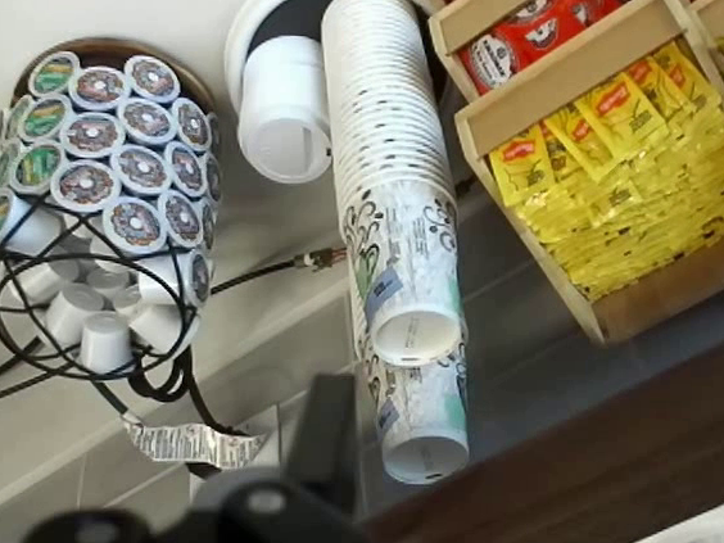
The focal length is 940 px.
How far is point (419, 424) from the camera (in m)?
0.64
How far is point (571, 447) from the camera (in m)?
0.34
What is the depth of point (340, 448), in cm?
13.2
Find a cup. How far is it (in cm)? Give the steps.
Pixel: (78, 303)
Edges: (51, 340), (90, 288)
Apparent span = sqrt((90 - 51)^2 + (340 - 288)^2) = 65 px
Physical span: about 5.7 cm
Depth = focal length * physical span / apparent span = 940 * 5.7 / 65 = 82.4 cm
